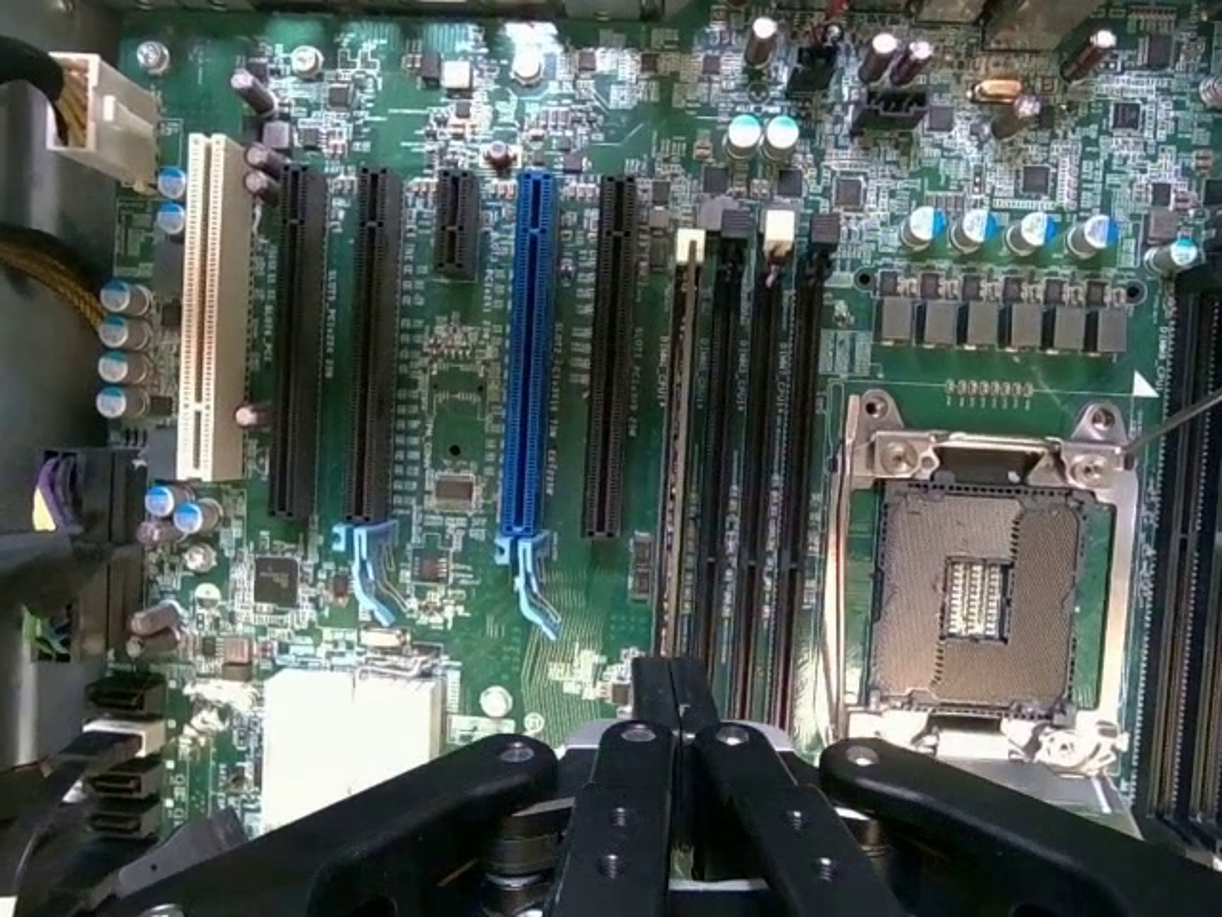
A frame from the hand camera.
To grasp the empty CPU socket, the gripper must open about 49 millimetres.
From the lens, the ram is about 192 millimetres away.
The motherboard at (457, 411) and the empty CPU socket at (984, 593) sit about 143 millimetres from each other.
